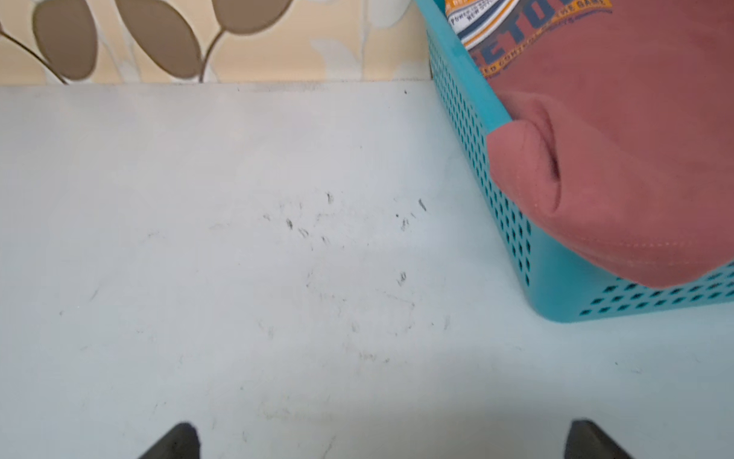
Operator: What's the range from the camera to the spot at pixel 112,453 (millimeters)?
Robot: Roughly 194 millimeters from the viewpoint.
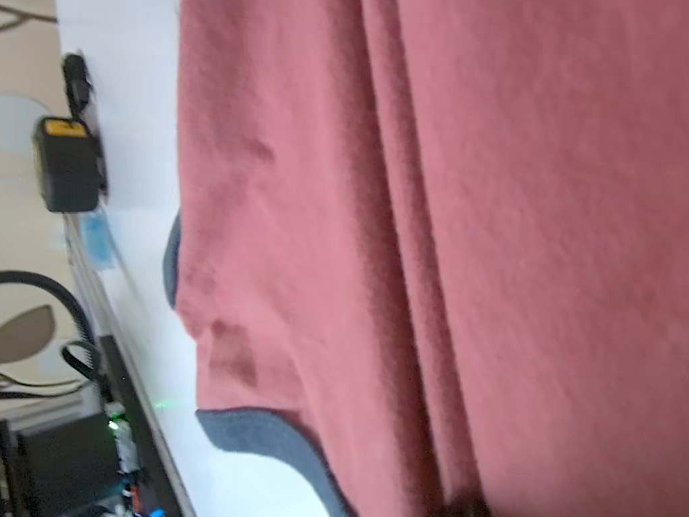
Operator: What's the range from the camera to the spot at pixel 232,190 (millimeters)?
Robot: Roughly 145 millimeters from the viewpoint.
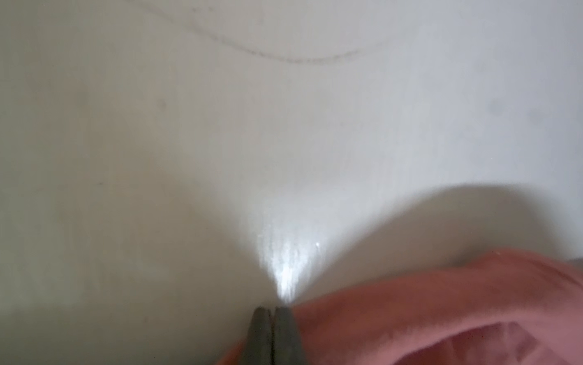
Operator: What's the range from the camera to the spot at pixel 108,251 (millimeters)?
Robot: Roughly 72 millimeters from the viewpoint.
